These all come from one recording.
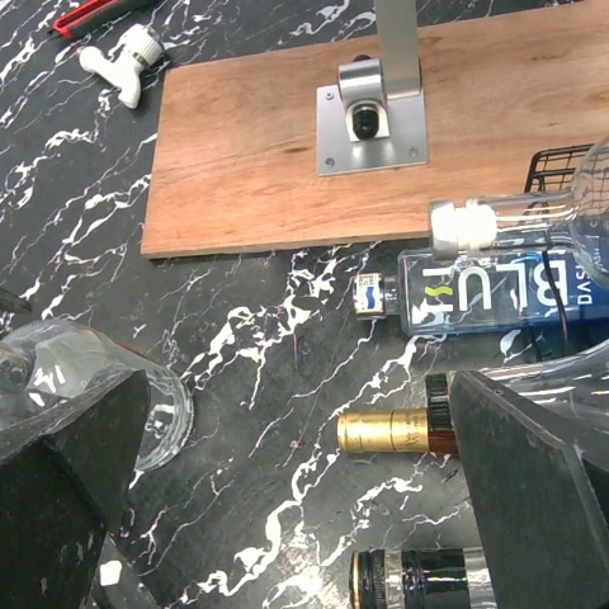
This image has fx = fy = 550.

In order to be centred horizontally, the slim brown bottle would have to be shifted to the left.
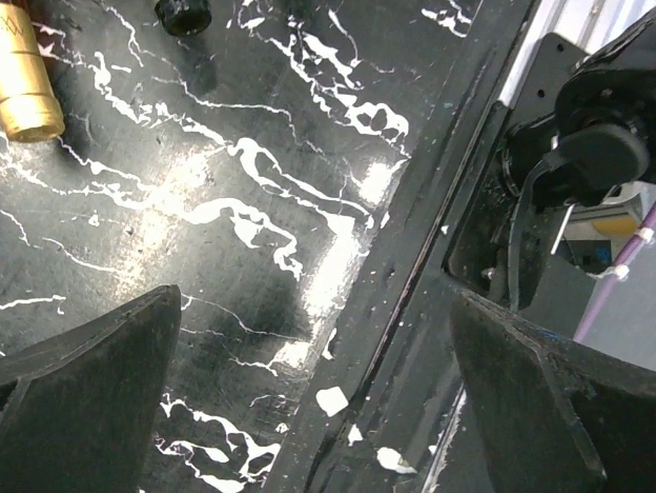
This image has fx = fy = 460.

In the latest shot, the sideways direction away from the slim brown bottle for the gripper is right.
